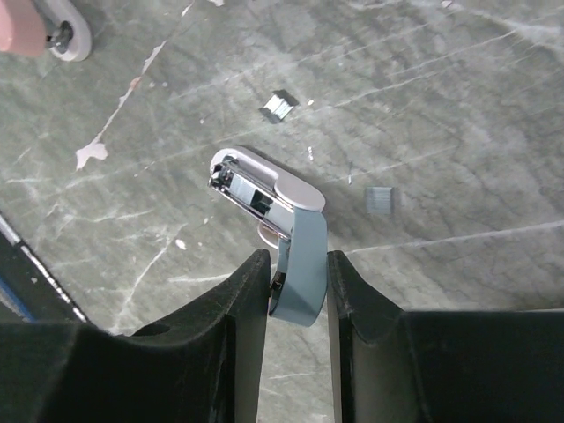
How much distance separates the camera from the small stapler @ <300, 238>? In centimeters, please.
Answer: 14.5 centimeters.
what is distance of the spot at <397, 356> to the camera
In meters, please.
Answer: 0.039 meters.
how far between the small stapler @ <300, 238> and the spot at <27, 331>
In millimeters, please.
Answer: 114 millimeters.
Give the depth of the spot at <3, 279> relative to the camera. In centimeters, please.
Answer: 35.5 centimeters.
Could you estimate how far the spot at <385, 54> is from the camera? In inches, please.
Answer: 6.3 inches.
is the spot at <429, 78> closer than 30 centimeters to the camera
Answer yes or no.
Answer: Yes.
